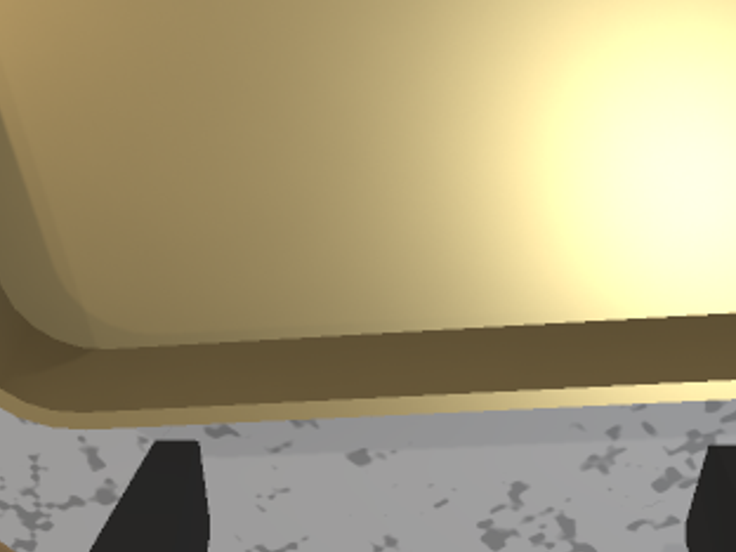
> So how far away from us is the tray near 383,104 in this picture?
182 millimeters
> Would you say the spot at 546,524 is behind the spot at 567,234, depth-wise, from the camera's view? Return a boolean.
true
> Need depth of the spot at 138,265 from the camera.
205 millimeters
> Is the spot at 338,1 nearer the camera than the spot at 562,324, or is it the reverse?
the spot at 338,1
